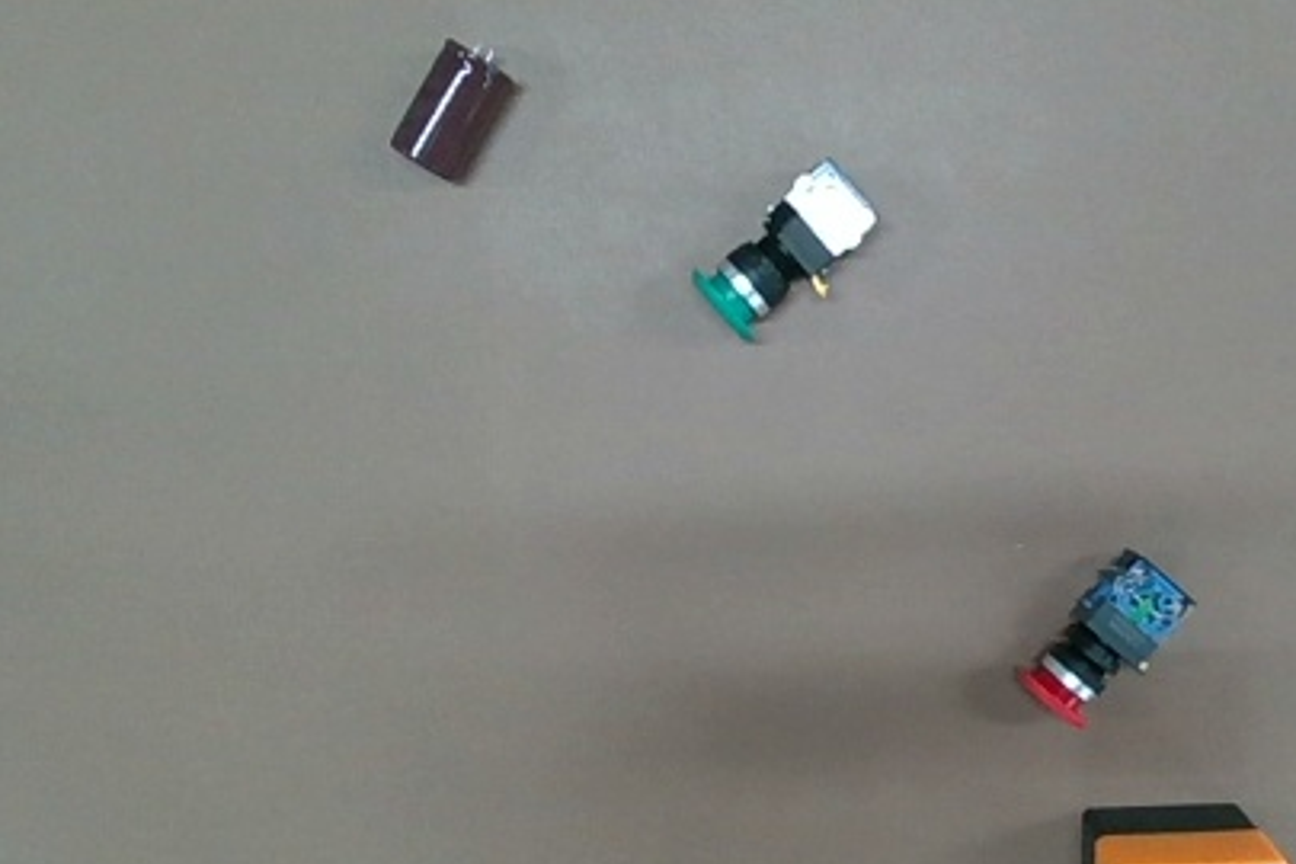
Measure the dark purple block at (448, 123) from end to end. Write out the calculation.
Physical size ≈ 5.5 cm
Edge pixels: (424, 168), (489, 50)
Apparent size = √((489 - 424)² + (168 - 50)²) = 135 px
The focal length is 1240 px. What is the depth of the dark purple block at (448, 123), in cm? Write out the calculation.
Depth = focal length · physical size / apparent size = 1240 · 5.5 / 135 = 50.5 cm
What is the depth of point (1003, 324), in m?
0.548
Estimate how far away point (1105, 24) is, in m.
0.526
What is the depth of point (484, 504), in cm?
56.2
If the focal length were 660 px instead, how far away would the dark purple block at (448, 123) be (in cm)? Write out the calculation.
Depth = focal length · physical size / apparent size = 660 · 5.5 / 135 = 26.9 cm
